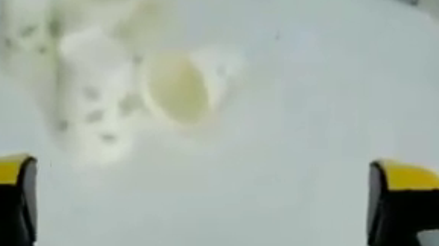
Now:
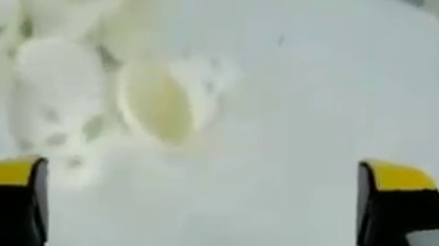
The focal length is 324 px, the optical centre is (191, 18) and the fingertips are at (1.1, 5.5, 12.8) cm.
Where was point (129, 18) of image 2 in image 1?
[145, 19]
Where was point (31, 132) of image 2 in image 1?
[71, 112]
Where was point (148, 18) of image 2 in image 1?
[160, 19]
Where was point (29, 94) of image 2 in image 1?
[72, 79]
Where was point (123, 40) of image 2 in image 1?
[140, 38]
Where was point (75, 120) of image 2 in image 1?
[112, 97]
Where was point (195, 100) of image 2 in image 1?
[209, 85]
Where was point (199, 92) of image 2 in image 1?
[214, 79]
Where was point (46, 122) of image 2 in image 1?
[87, 101]
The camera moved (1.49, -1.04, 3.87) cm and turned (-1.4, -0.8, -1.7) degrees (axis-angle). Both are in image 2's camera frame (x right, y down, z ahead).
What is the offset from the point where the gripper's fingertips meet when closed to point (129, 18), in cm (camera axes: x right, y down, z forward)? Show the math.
In image 1: (145, 19)
Lens distortion: small
Without the rotation = (145, 19) rotated by (1.4, 0.8, 1.7) degrees = (150, 10)
Parallax in x = 150 - 129 = 21 px
Pixels from centre = 150 - 191 = -41 px
Depth = (focal length × move right - pixels from centre × move ahead) / parallax = (324 × 1.49 - (-41) × 3.87) / 21 = (482.76 - (-158.67)) / 21 = 641.43 / 21 = 30.5 cm
Right of the camera = (x - centre x) × depth / focal length = (129 - 191) × 30.5 / 324 = -5.8 cm
Down from the camera = (y - centre y) × depth / focal length = (18 - 18) × 30.5 / 324 = 0.0 cm
Offset = (right, down, depth) - fingertips = (-5.8, 0.0, 30.5) - (1.1, 5.5, 12.8) = (-6.9, -5.5, 17.7) cm
Between the fingers? no
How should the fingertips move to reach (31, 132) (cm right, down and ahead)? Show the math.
In image 1: (71, 112)
Lens distortion: too large to triangulate
Estimated depth ≈ 16.8 cm
Right of the camera ≈ -9.6 cm
Down from the camera ≈ 6.9 cm
Offset = (right, down, depth) - fingertips = (-9.6, 6.9, 16.8) - (1.1, 5.5, 12.8) = (-10.7, 1.4, 4.0) cm
Between the fingers? no
